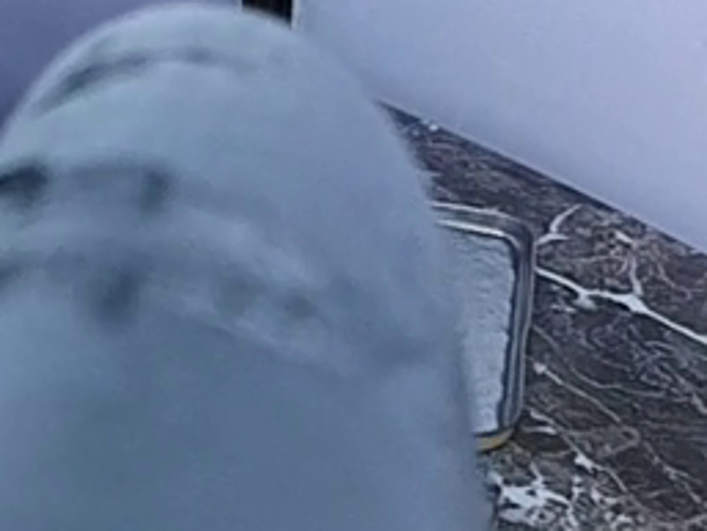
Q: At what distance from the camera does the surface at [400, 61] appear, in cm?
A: Maybe 68.7 cm.
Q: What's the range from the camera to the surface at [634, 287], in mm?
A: 487 mm, roughly.
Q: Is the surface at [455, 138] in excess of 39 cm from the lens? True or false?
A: true
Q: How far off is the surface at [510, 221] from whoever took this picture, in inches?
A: 20.5 in.
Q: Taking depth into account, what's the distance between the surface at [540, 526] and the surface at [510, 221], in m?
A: I'd say 0.220 m.
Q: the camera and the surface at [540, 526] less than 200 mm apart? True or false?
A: false
